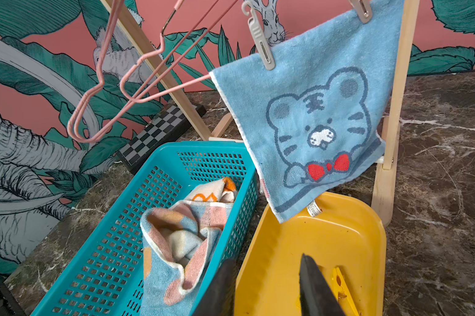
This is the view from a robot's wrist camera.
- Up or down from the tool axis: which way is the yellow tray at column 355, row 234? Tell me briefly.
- Shift down.
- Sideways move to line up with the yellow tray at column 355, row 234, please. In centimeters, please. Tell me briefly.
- I'd say 13 cm to the right.
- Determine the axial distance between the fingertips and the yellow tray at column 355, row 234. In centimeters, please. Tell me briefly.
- Roughly 16 cm ahead of the tips.
